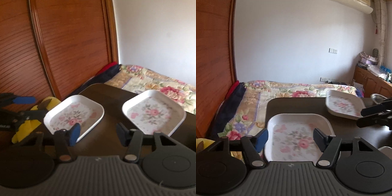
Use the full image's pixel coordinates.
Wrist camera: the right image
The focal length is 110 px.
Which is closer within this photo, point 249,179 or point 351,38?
point 249,179

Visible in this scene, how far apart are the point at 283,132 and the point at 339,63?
80.45 inches

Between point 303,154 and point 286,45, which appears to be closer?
point 303,154

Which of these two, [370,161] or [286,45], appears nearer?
[370,161]

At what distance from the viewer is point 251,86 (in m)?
1.09

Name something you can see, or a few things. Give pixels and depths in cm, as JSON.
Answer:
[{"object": "steel bowl", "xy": [378, 97], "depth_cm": 37.8}, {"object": "floral cover", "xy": [290, 90], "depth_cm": 119.1}, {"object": "dark table", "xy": [343, 128], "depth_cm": 27.9}]

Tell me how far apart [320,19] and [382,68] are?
135.3cm

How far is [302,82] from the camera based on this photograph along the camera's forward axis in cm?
209.2

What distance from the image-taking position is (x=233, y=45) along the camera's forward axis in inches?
32.43

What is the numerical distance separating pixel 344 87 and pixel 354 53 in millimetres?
1020

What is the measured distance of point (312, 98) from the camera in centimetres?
39.4

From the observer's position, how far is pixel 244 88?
1023mm

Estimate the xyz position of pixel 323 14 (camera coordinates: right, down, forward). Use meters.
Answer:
(0.499, -1.428, 1.469)

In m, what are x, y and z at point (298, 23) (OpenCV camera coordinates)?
(0.086, -1.215, 1.549)

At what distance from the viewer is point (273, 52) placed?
1.76 m

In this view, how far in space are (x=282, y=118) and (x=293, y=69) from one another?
5.790 ft

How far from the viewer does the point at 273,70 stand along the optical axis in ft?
6.30

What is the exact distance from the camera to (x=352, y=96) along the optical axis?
15.79 inches
